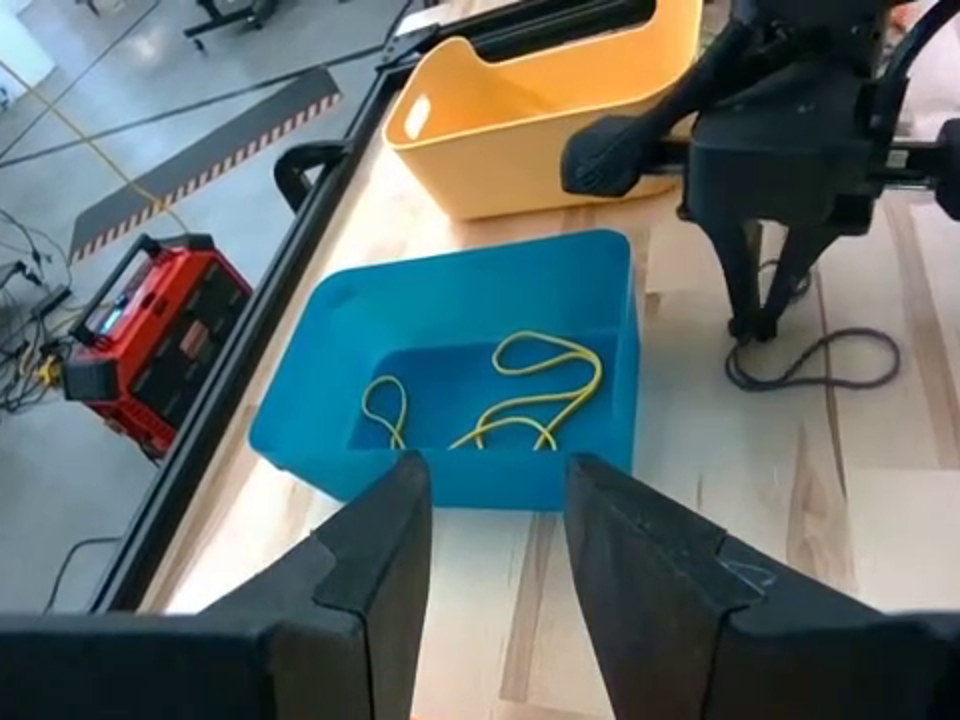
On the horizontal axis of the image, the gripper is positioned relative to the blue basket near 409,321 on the right.
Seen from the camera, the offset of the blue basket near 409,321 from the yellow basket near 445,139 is 1 inch left, 5 inches down and 0 inches back.
